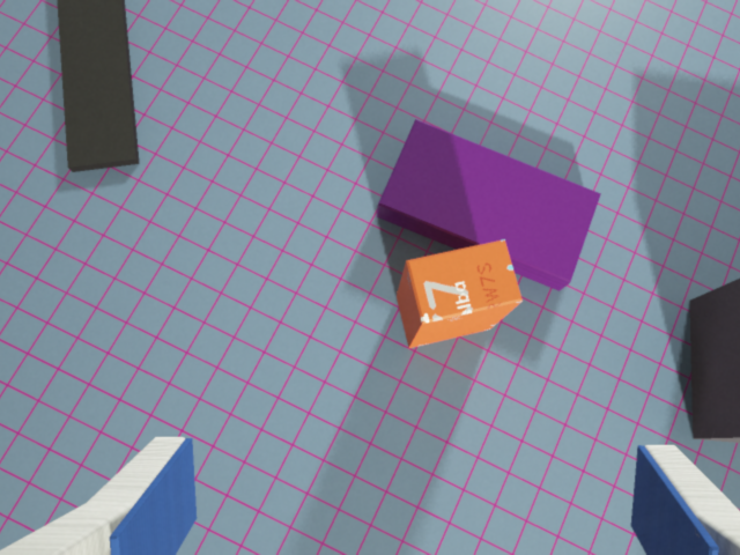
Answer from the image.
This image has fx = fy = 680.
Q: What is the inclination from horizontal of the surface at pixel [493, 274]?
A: 0°.
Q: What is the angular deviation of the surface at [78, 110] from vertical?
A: 90°.
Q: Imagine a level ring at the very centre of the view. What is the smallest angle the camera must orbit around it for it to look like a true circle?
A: 14°.
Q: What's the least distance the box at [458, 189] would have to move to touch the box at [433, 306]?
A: 0.9 centimetres.
